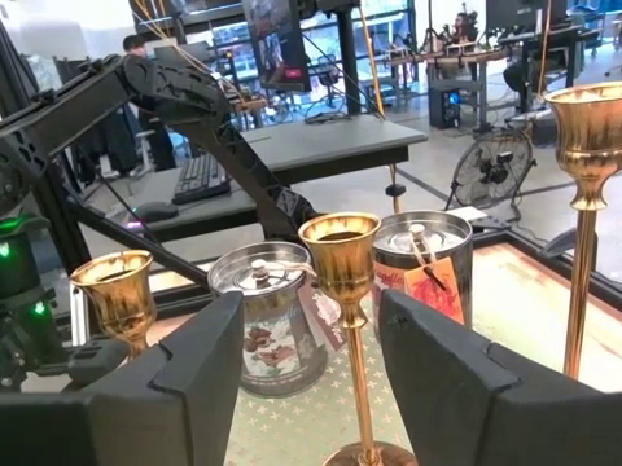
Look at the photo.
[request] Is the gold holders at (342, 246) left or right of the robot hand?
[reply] Right.
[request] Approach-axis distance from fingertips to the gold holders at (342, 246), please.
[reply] 0.06 m.
